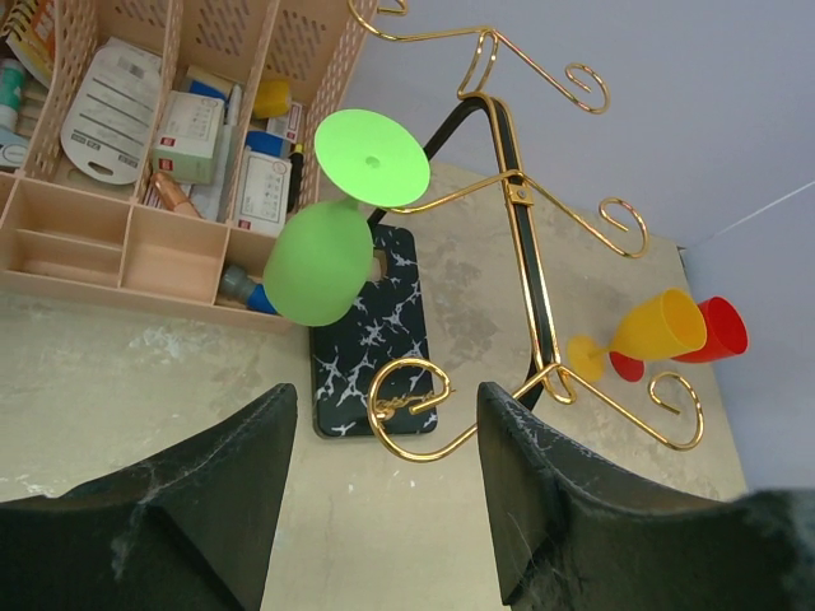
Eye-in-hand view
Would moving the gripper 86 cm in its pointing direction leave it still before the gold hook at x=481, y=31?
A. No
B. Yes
A.
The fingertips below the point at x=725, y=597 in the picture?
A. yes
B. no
B.
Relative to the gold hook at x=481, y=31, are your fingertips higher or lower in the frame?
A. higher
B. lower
B.
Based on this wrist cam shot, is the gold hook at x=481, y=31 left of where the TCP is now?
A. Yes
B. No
B.
